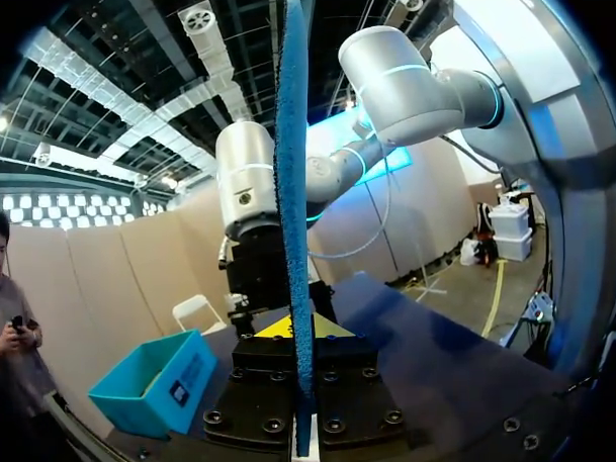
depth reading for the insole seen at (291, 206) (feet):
0.2
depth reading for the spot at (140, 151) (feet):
13.8
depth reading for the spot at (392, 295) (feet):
2.0
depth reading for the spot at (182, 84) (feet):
9.9
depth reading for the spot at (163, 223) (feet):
7.2
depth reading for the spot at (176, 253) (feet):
7.3
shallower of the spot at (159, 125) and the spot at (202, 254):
spot at (202, 254)
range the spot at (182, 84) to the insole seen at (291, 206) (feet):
16.2
